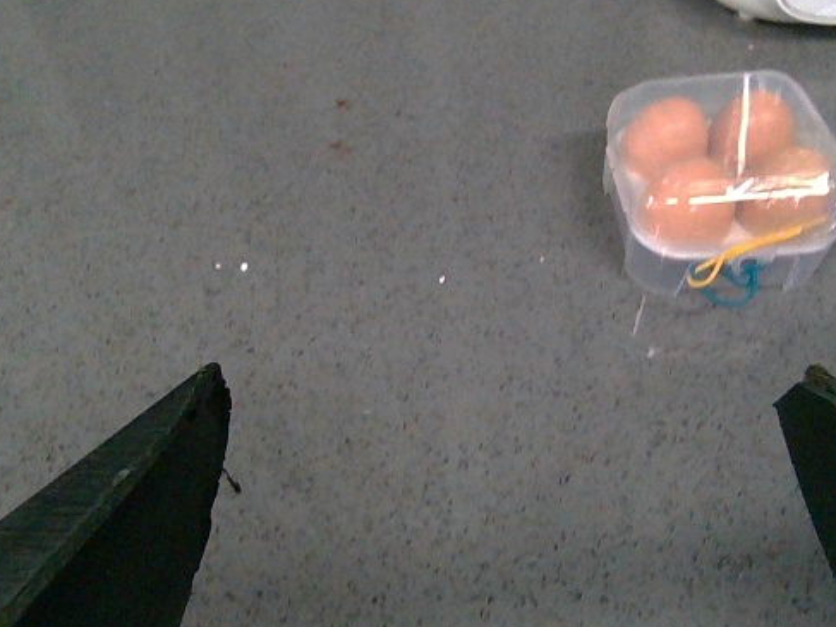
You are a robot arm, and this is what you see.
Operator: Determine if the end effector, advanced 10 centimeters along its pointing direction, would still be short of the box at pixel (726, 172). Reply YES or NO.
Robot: YES
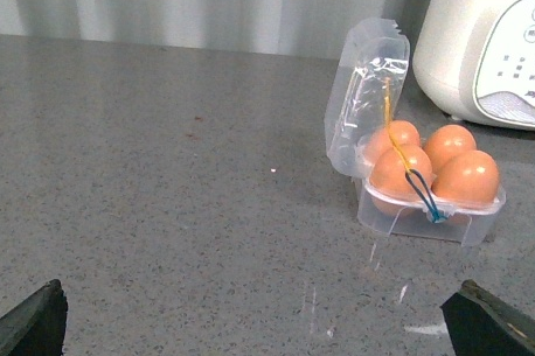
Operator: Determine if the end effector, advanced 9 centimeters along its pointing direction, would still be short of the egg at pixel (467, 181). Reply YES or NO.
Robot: YES
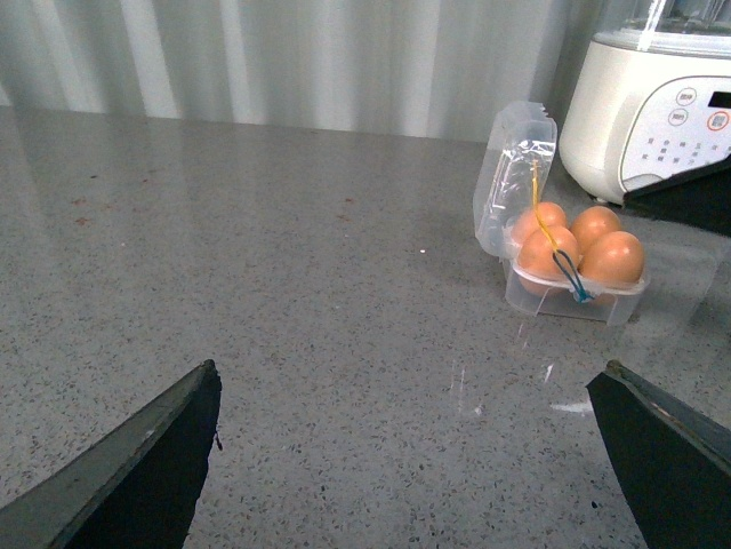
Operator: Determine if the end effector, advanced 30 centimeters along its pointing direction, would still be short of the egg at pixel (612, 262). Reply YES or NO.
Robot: NO
